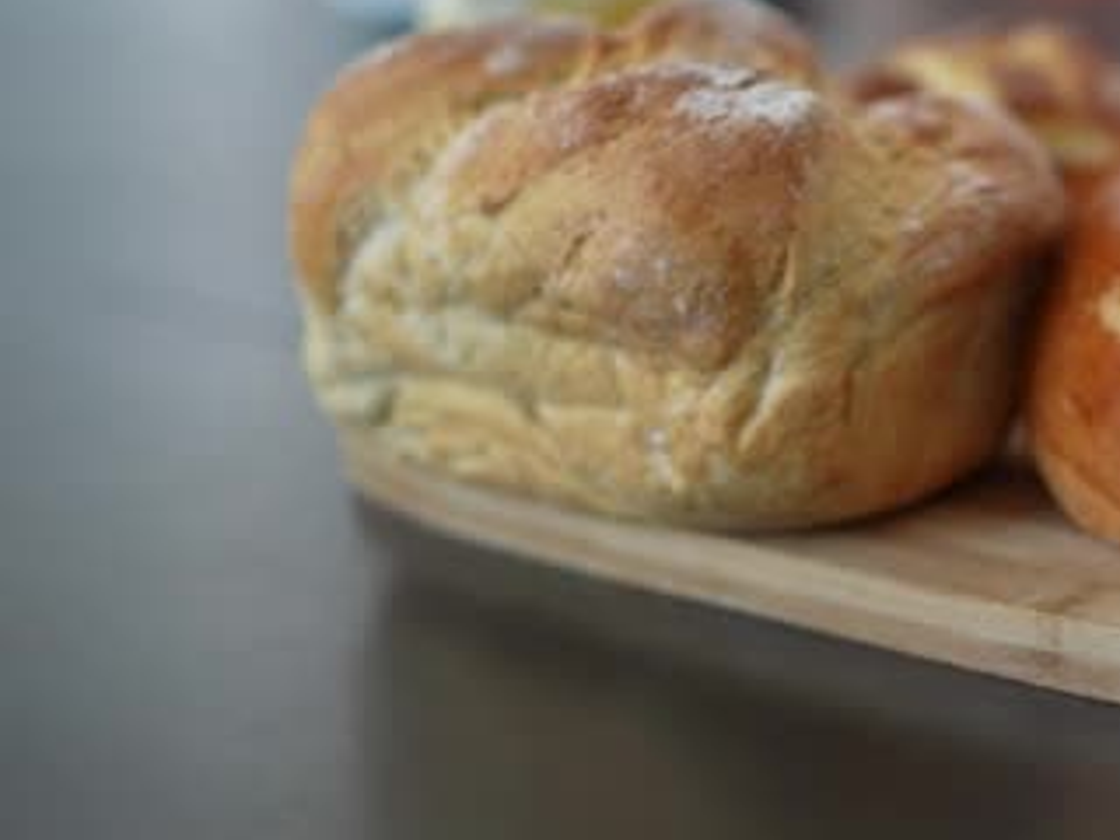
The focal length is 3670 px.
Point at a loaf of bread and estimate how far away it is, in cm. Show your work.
Pixel: (663, 267)
Endpoints: (292, 225), (1027, 309)
Apparent span = √((1027 − 292)² + (309 − 225)²) = 740 px
Real span ≈ 17.0 cm
Distance from the camera = focal length × real span / apparent span = 3670 × 17.0 / 740 = 84.3 cm
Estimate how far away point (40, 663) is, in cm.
81.8
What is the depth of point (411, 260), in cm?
85.4
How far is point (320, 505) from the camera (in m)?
0.907
